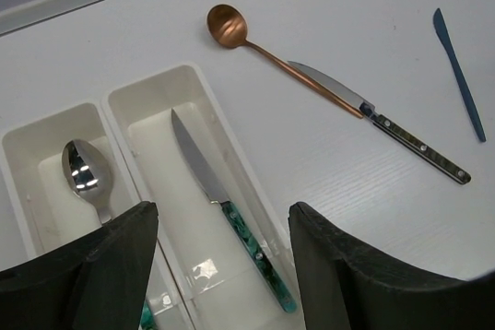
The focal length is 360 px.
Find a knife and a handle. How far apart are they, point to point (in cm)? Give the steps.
Knife: at (210, 184), depth ≈ 36.1 cm
Handle: at (230, 212), depth ≈ 34.9 cm
Gap across the image ≈ 3.3 cm
Depth gap = 36.1 - 34.9 = 1.2 cm
Distance = √(gap across the image² + depth gap²) = √(3.3² + 1.2²) = 3.5 cm
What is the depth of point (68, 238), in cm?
34.2
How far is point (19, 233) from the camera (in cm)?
34.6
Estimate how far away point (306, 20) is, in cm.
44.3
